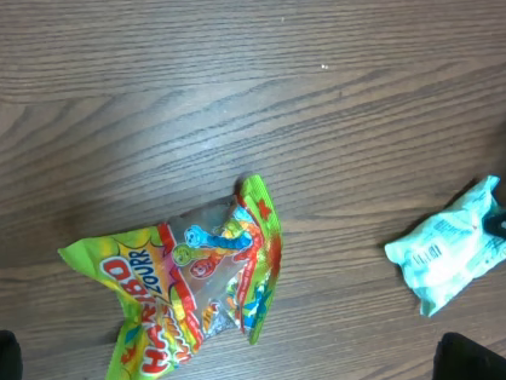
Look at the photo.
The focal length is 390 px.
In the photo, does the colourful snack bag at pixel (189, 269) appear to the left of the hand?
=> yes
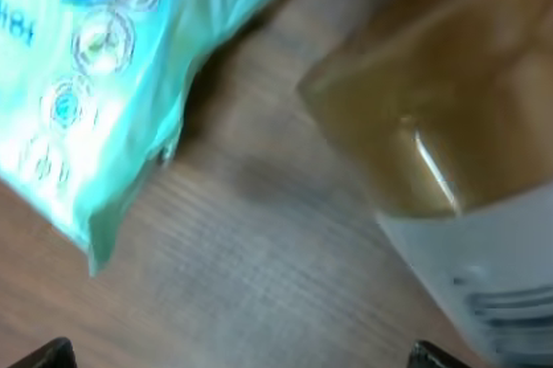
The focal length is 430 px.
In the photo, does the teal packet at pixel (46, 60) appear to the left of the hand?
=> yes
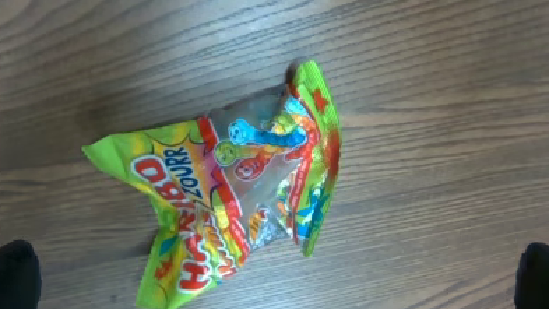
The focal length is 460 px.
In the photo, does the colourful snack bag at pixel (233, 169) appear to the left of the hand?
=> yes
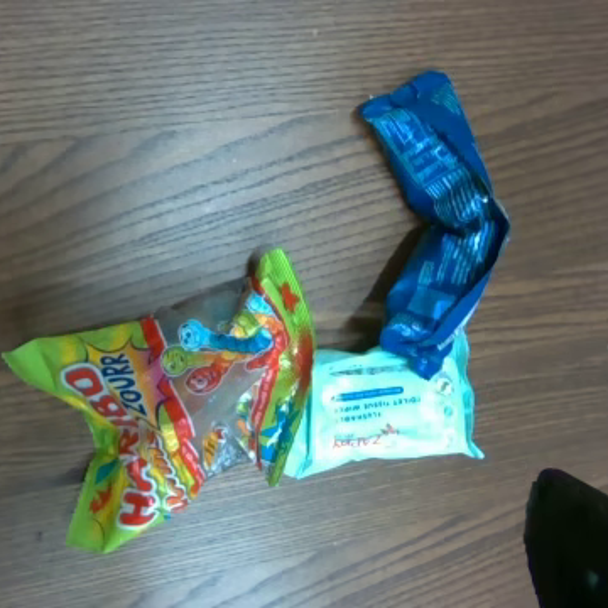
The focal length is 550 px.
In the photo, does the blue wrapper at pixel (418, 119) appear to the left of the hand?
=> no
